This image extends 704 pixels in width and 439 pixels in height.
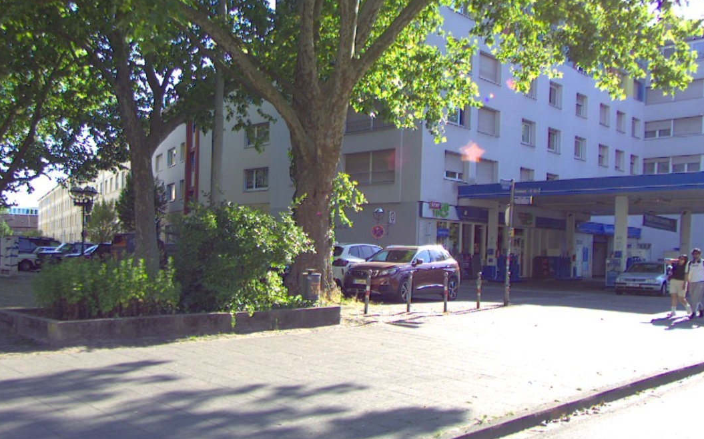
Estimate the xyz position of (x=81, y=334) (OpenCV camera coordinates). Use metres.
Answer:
(-3.54, 1.44, 8.20)

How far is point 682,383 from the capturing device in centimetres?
924

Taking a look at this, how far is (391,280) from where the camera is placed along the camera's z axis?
730 inches

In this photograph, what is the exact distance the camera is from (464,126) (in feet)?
121

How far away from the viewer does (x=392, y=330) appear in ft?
37.8

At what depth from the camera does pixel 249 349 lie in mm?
8656

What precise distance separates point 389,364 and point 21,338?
15.7 ft

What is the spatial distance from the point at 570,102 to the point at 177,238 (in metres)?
40.5

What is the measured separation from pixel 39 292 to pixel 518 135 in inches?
1418

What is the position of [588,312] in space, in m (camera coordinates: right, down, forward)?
(5.71, 2.24, 17.55)

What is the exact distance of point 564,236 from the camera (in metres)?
46.7

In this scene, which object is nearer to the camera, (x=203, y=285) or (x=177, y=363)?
(x=177, y=363)

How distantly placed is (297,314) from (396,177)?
23.4 metres

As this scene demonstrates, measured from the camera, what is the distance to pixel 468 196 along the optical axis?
118ft

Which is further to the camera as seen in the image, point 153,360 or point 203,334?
point 203,334

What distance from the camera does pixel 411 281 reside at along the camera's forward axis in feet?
62.8

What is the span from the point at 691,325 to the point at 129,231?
55.1ft

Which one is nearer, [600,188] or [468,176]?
[600,188]

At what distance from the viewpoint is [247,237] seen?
11.1 meters

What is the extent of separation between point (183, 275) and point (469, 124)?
28.1 metres

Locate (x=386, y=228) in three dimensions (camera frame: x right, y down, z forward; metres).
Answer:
(1.67, 0.47, 34.83)

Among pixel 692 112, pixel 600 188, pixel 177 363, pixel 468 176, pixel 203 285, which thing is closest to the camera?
pixel 177 363

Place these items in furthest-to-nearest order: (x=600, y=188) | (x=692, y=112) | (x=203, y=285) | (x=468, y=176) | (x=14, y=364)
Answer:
(x=692, y=112) > (x=468, y=176) > (x=600, y=188) > (x=203, y=285) > (x=14, y=364)
